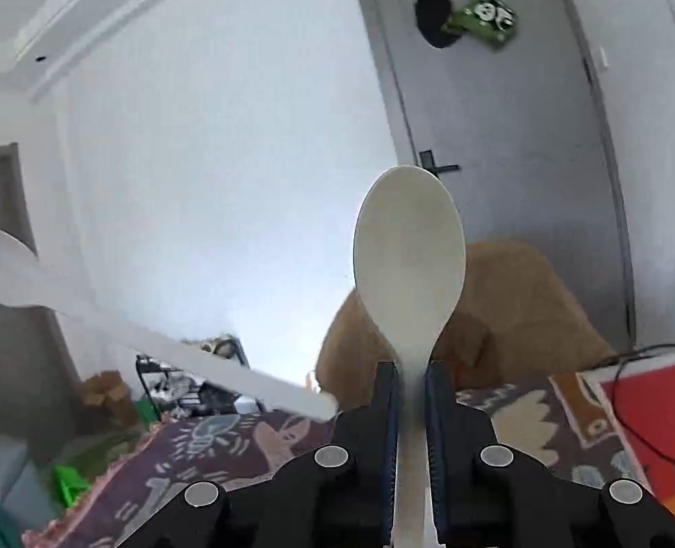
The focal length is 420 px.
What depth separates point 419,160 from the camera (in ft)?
5.341

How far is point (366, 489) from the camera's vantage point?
7.0 cm

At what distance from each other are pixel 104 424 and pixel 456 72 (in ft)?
9.474

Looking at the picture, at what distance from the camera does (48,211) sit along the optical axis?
7.780 ft

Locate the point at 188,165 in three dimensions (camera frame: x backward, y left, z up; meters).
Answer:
(-1.955, 0.752, 0.526)

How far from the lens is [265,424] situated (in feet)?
2.016

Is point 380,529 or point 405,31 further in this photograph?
point 405,31

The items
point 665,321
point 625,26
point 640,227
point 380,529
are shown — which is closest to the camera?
point 380,529

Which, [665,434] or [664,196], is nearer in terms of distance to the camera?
[665,434]

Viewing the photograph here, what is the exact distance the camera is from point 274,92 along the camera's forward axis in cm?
173.5

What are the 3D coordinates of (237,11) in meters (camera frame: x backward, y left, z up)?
(-1.687, 0.527, 1.225)

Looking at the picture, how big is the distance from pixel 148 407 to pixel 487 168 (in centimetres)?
221.2

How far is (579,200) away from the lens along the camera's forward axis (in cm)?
147.1

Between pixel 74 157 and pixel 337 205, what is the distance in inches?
70.26

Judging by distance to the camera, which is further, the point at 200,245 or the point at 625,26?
the point at 200,245

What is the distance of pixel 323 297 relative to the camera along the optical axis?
6.288 ft

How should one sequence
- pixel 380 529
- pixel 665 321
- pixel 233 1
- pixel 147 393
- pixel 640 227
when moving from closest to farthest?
pixel 380 529
pixel 665 321
pixel 640 227
pixel 233 1
pixel 147 393

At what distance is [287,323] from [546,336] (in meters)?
1.552

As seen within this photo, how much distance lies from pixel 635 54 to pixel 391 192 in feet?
4.382

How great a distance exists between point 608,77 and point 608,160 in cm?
35.4

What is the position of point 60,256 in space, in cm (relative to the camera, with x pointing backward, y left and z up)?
(-243.4, 192.1, 10.6)

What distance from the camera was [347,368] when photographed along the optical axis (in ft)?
2.623

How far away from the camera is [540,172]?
1.493 m
